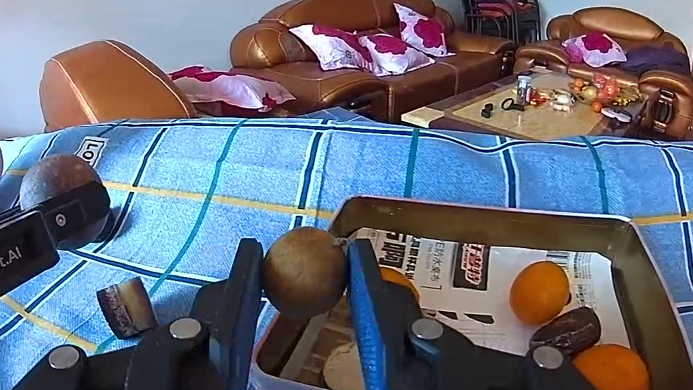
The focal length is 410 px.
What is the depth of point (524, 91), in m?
1.51
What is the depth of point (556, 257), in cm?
22.8
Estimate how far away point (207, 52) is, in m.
2.50
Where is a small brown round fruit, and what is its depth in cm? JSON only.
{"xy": [305, 264], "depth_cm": 11.2}
